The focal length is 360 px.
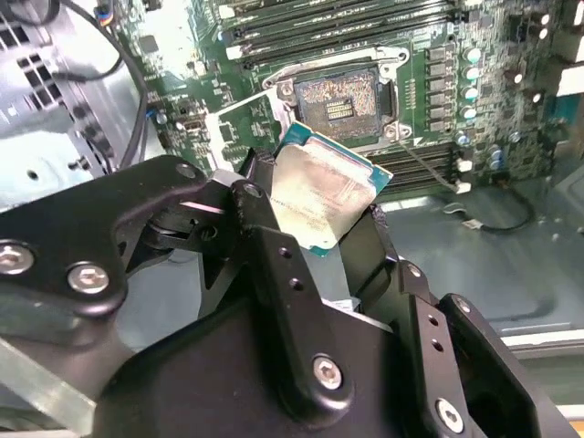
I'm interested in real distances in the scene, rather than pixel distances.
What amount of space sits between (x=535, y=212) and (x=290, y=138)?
22.4 centimetres

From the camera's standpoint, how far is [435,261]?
0.849 feet

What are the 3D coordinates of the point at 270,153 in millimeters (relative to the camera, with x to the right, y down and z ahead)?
(-8, -24, 139)

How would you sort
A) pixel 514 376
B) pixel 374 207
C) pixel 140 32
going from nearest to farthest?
pixel 514 376, pixel 374 207, pixel 140 32

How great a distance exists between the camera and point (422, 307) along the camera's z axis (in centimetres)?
9.6

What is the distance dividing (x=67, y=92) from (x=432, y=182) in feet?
0.982

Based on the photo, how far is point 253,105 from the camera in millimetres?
270

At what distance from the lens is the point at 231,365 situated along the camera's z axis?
6.2cm

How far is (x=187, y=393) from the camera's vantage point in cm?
5.5

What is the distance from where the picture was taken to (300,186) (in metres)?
0.142

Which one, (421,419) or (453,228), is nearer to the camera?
(421,419)

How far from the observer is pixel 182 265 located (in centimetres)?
31.3

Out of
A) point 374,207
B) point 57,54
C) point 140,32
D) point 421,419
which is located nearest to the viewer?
point 421,419

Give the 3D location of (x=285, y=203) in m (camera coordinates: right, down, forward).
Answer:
(-0.002, -0.005, 0.148)

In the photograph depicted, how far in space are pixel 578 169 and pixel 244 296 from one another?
0.261 metres

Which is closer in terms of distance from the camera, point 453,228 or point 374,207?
point 374,207

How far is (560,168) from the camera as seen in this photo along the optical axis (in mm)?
277

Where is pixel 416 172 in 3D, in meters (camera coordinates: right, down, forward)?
(0.103, -0.037, 0.296)

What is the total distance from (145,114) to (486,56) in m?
0.237

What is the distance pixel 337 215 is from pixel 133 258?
0.083 meters

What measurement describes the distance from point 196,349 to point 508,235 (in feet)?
0.861

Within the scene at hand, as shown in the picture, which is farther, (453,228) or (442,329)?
(453,228)

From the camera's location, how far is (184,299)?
0.278 m
